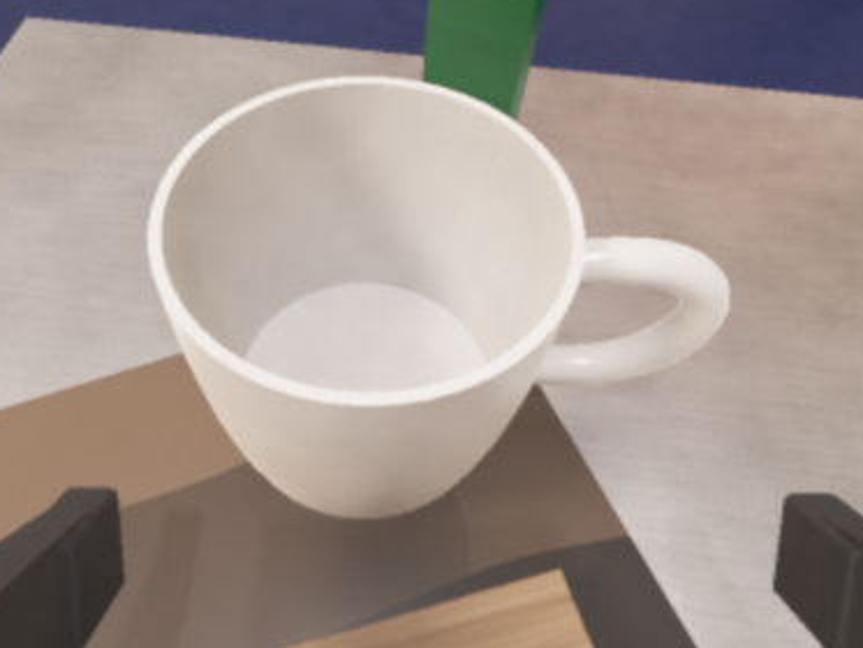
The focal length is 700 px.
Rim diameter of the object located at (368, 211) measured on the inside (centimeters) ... 7.8 cm
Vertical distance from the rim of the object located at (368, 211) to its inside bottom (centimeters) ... 6.7 cm
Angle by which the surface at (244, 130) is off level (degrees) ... 89 deg
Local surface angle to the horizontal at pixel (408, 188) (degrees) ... 87 deg
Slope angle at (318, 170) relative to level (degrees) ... 88 deg
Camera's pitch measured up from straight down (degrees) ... 34 deg
